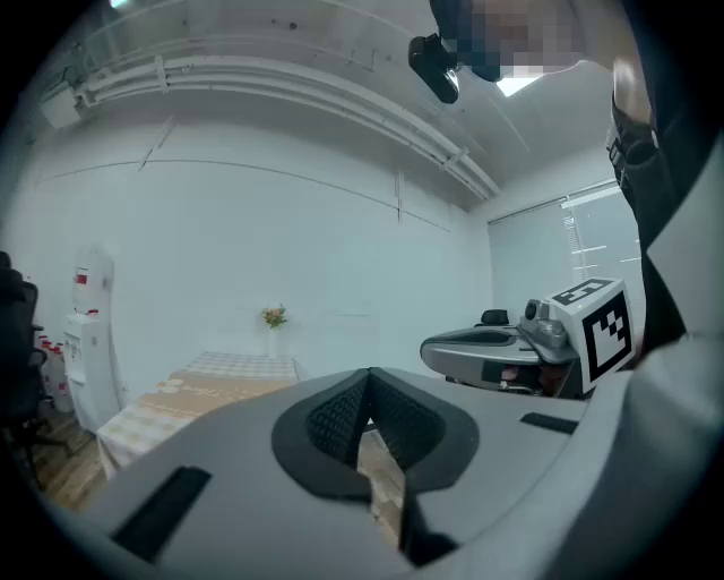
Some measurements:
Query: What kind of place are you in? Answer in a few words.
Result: An indoor room with white walls
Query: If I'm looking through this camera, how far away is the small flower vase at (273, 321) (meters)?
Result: 0.986 meters
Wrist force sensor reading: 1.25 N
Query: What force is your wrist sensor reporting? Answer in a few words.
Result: 1.25 N
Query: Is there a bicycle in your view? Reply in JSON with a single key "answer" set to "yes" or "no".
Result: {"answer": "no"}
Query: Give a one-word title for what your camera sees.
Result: Gripper
